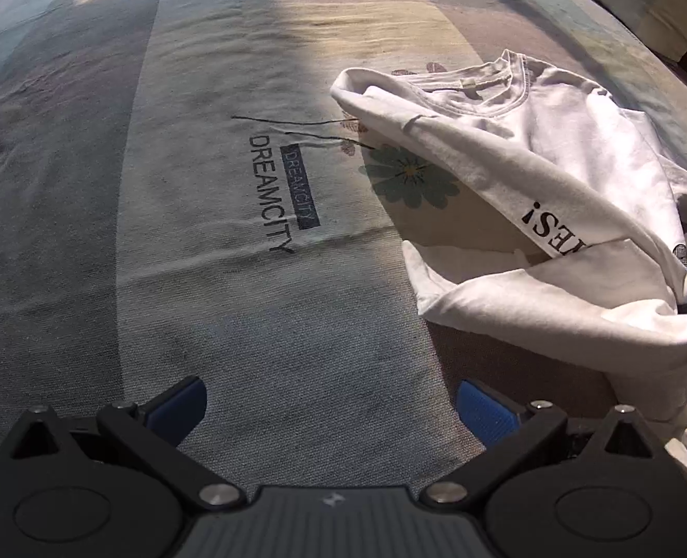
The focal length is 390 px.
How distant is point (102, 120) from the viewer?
0.261 m

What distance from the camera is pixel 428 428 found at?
0.192 meters

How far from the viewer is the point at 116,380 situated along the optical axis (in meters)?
0.185

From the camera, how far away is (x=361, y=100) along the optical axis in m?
0.216

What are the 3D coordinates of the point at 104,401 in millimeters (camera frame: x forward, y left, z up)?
(179, 135, -69)

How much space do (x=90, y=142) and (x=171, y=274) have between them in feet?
0.510

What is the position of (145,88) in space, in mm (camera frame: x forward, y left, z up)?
(280, 174, 171)

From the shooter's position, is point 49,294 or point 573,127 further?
point 573,127

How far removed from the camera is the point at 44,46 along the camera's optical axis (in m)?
0.322

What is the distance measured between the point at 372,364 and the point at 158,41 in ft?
1.253

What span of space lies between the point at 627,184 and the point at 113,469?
40.0cm

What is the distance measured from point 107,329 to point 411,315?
18.0cm

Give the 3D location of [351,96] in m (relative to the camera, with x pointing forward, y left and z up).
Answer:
(0.220, -0.006, 0.113)

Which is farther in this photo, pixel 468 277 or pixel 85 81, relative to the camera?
pixel 85 81

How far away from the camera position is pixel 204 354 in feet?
0.650

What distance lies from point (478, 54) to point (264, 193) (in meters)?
0.293

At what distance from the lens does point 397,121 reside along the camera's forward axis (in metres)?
0.199

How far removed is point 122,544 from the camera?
0.135 feet

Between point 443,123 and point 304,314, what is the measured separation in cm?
13.0

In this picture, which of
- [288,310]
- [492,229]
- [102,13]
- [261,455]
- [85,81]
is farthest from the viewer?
[102,13]

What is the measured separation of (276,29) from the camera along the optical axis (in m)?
0.333

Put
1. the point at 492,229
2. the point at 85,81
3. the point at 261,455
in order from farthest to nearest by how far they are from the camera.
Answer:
1. the point at 85,81
2. the point at 492,229
3. the point at 261,455

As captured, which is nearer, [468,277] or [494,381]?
[494,381]
